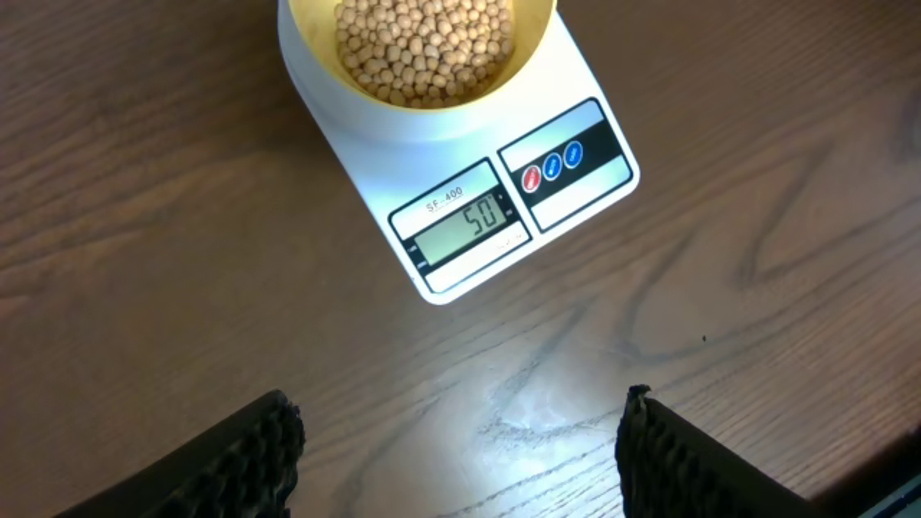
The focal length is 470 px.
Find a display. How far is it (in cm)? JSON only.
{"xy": [478, 217], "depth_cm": 27.1}
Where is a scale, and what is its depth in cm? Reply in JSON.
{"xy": [515, 166], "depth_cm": 27.0}
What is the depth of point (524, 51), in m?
0.23
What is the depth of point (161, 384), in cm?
27.6
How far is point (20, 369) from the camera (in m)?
0.27
